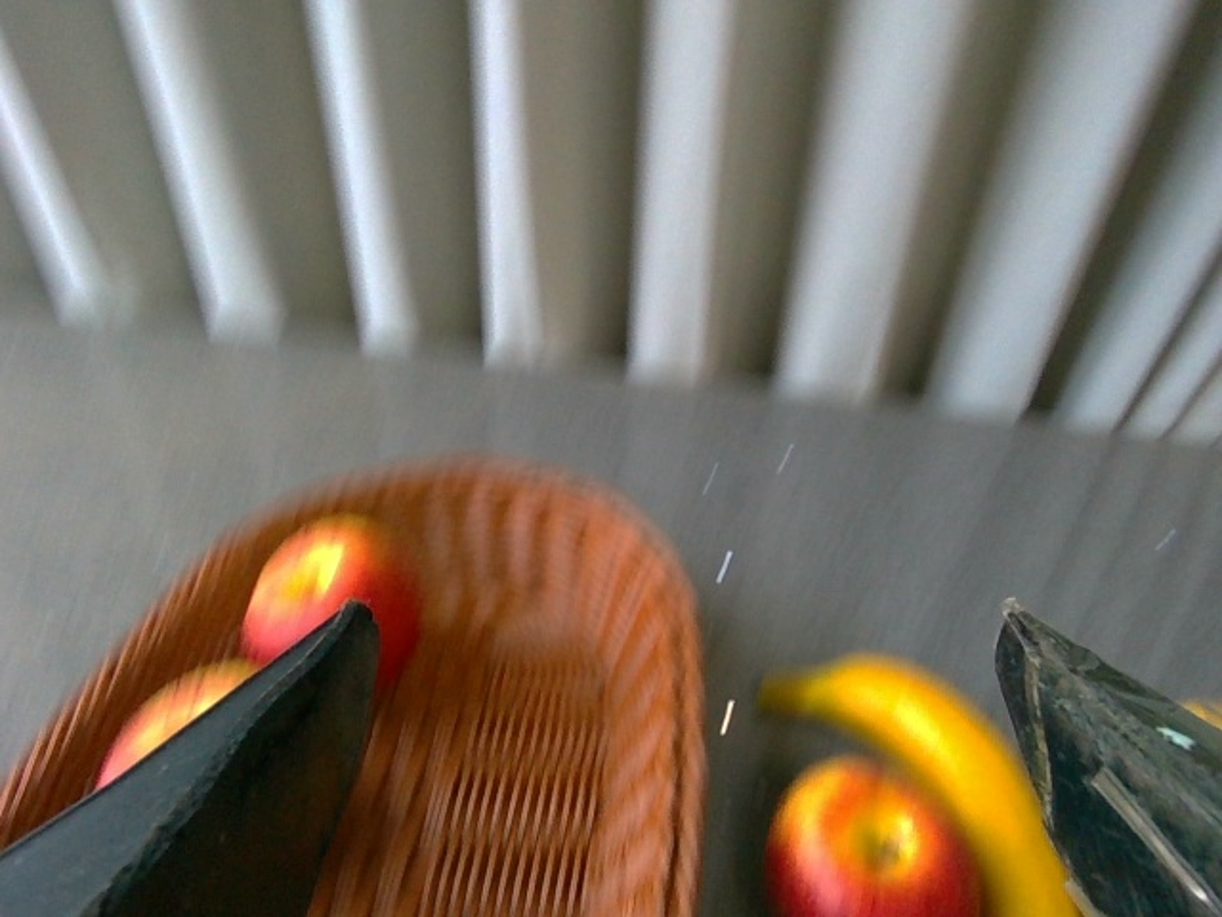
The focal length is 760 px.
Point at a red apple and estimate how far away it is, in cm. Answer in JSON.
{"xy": [184, 698], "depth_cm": 28.9}
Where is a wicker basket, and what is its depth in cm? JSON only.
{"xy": [531, 782], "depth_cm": 31.7}
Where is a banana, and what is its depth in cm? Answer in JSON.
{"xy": [881, 698], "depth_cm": 35.0}
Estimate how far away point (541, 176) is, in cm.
57.3
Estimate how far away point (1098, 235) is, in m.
0.557
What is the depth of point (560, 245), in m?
0.613
